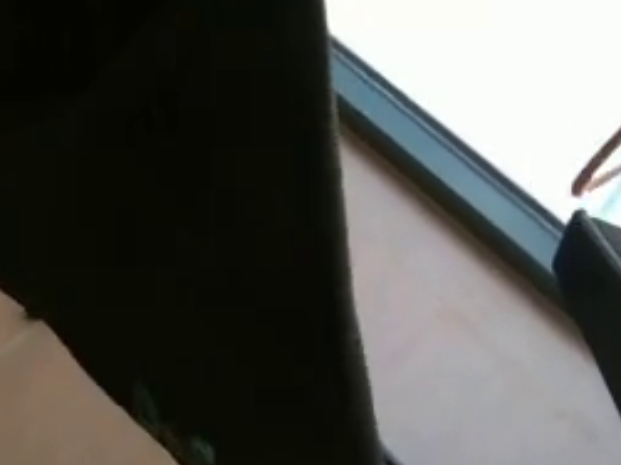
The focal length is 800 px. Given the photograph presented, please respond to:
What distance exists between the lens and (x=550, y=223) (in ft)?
4.625

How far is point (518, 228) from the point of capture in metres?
1.385

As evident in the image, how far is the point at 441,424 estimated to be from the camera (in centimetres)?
123.0

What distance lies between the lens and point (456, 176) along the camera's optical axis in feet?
4.705

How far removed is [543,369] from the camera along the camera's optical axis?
1.298 m

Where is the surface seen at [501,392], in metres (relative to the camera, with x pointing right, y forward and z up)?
(0.291, 1.269, -0.248)

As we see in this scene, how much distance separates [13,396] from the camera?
3.820 feet

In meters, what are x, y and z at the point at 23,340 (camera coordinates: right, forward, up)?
(-0.455, 1.216, -0.170)

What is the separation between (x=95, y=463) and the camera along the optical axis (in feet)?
3.694

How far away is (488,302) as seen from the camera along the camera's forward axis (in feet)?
4.419

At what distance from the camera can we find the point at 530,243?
4.492 feet
